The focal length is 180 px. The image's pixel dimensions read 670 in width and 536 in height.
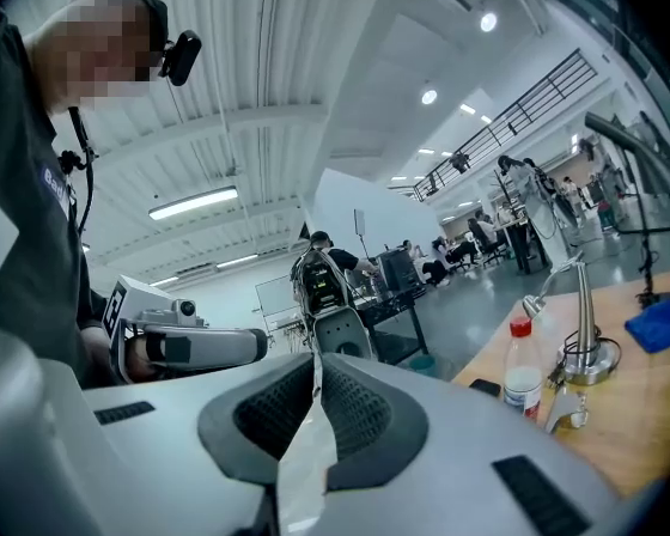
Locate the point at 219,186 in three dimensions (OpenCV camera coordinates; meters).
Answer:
(-1.631, -1.188, 2.161)

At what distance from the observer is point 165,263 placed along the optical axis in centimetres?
354.7

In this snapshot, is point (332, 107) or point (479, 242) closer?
point (332, 107)

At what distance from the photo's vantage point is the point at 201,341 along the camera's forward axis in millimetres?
102

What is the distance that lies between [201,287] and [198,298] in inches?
11.60

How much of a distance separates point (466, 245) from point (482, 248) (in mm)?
410

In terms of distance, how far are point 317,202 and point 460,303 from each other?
290.3 cm

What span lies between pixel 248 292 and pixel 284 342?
1581 millimetres

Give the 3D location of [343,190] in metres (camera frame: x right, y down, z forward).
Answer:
(0.196, -1.557, 3.497)

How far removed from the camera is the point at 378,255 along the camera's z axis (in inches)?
138.80

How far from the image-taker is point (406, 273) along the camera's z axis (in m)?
3.417

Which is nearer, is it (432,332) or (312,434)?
(312,434)

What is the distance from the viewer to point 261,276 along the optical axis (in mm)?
4483

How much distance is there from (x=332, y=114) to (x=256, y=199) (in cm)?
197.5

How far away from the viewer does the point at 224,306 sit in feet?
13.197

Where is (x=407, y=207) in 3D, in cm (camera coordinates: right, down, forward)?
(179.6, -148.3, 423.1)

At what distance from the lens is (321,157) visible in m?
2.148

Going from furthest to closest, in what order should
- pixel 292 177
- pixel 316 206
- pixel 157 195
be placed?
pixel 316 206 → pixel 292 177 → pixel 157 195

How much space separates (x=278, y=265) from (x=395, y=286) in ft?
9.844

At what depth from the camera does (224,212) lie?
2909mm

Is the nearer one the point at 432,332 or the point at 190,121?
the point at 190,121

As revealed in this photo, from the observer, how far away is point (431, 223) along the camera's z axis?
447.2 centimetres

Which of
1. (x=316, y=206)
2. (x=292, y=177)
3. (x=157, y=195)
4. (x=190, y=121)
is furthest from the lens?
(x=316, y=206)
